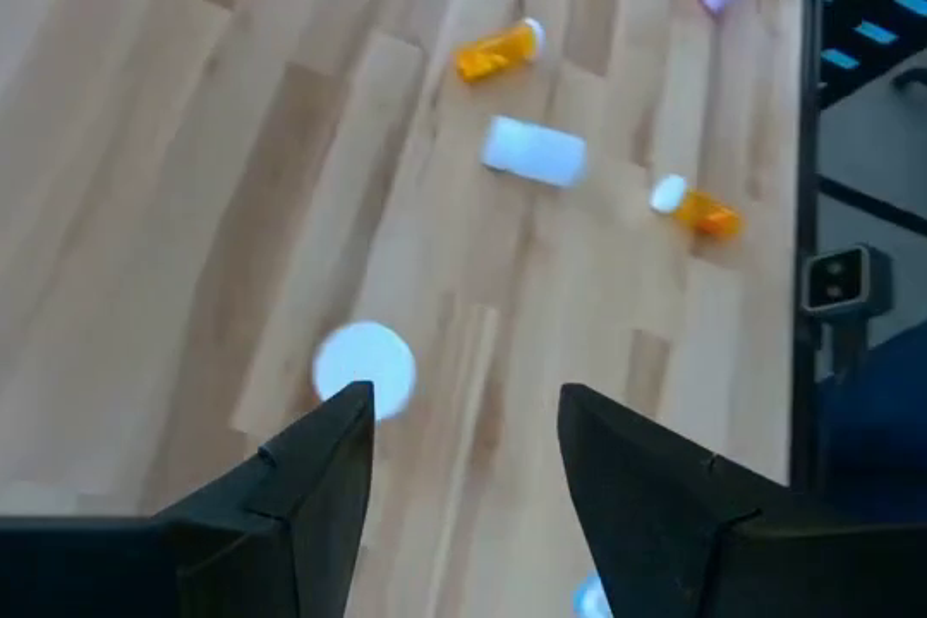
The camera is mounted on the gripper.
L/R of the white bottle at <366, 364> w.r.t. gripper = Left
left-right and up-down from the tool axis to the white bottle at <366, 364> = Left 38mm; down 53mm
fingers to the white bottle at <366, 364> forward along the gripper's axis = 133mm
